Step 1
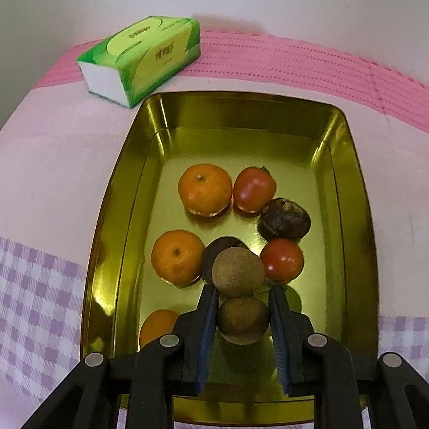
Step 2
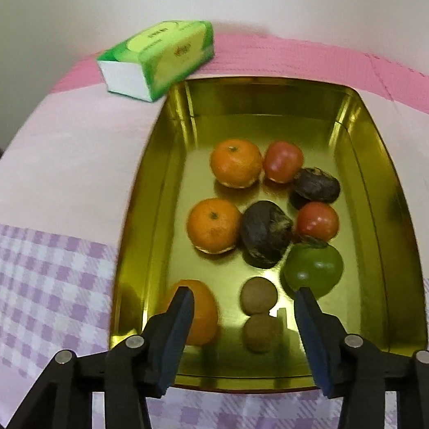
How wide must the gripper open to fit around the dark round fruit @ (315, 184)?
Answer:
3.3 centimetres.
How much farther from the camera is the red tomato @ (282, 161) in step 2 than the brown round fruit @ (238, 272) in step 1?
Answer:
6.6 centimetres.
